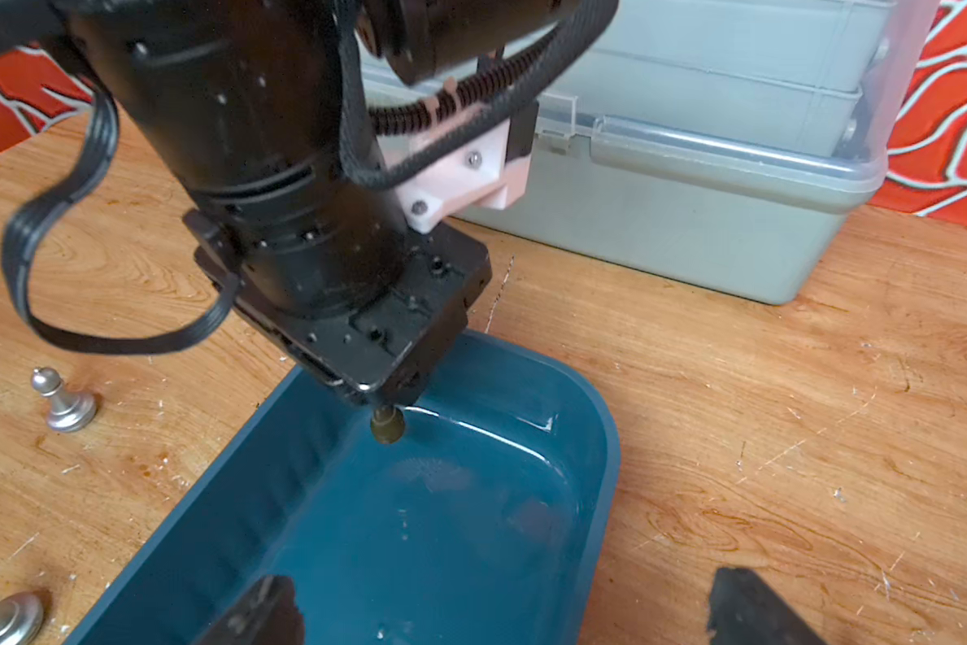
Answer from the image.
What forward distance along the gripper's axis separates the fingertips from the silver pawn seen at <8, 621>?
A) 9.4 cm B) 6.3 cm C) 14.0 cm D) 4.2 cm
A

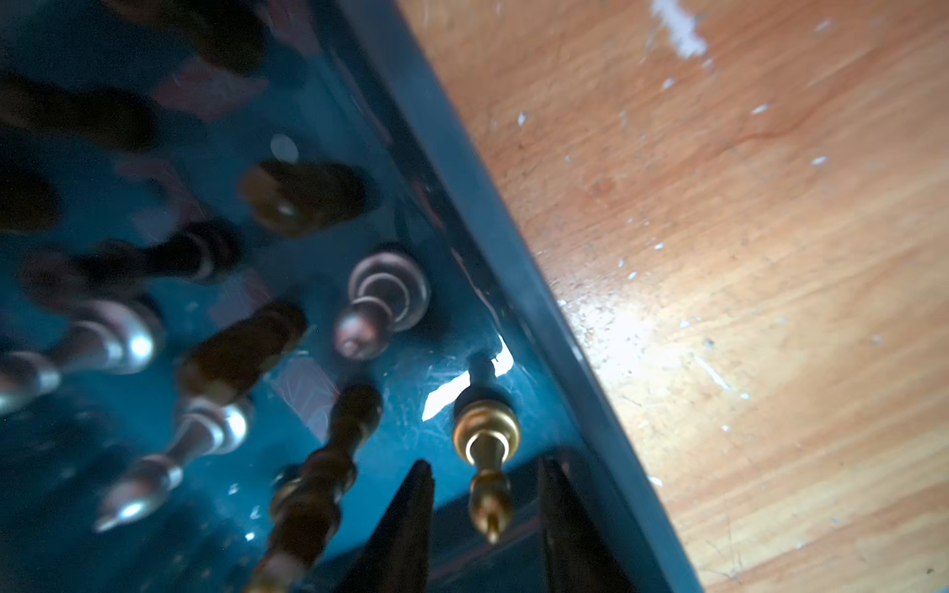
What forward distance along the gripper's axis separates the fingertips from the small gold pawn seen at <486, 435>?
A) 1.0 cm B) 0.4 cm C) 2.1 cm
C

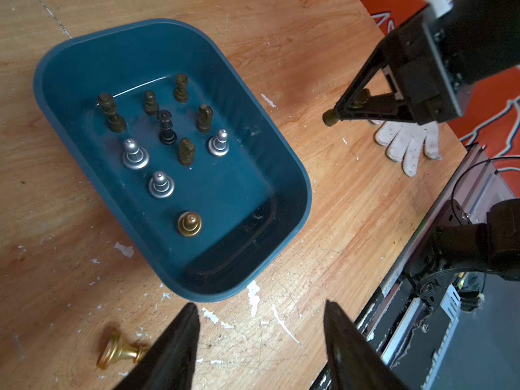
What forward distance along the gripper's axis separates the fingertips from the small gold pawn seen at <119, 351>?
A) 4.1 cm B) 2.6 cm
A

